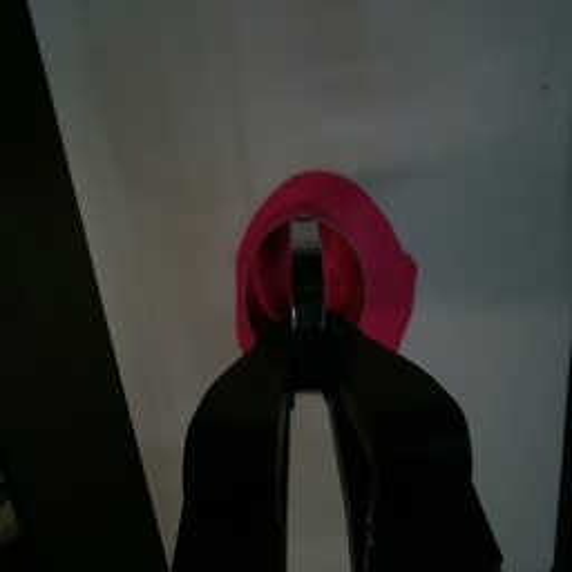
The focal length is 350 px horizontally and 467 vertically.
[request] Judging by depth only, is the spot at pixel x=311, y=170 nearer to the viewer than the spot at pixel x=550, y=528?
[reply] yes
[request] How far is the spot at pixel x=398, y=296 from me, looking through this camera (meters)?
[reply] 0.21
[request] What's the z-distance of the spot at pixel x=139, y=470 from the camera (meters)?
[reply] 0.26
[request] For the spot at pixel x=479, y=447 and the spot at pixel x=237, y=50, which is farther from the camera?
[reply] spot at pixel x=479, y=447
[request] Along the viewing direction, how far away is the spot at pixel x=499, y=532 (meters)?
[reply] 0.25
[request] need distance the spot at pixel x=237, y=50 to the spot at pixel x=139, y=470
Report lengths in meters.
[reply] 0.22
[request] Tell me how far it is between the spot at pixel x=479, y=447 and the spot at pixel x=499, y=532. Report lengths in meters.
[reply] 0.06
